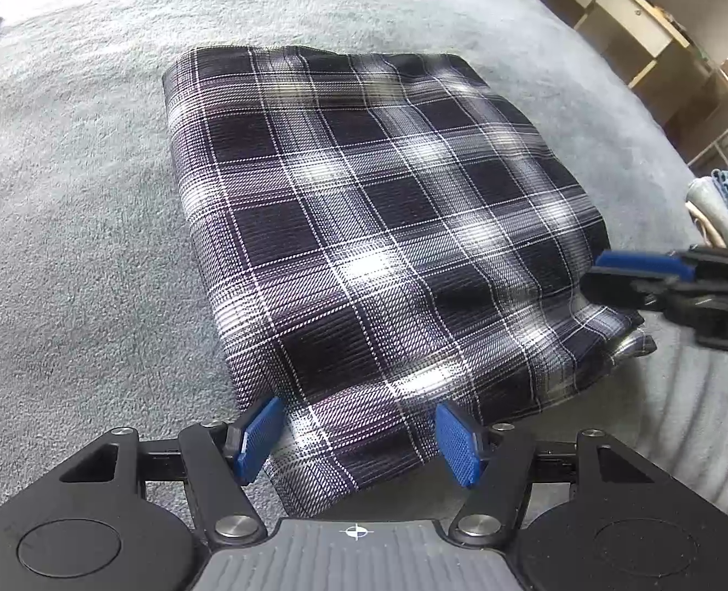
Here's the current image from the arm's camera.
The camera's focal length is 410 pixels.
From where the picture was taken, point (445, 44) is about 341mm away.
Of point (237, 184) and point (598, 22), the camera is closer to point (237, 184).
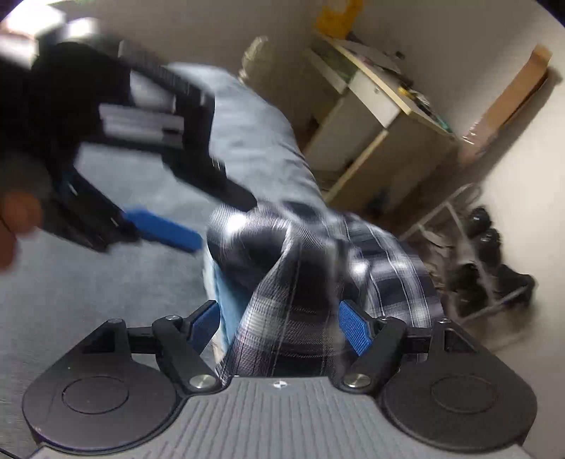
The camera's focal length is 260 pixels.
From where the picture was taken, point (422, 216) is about 1060mm away.
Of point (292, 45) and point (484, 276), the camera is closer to point (484, 276).
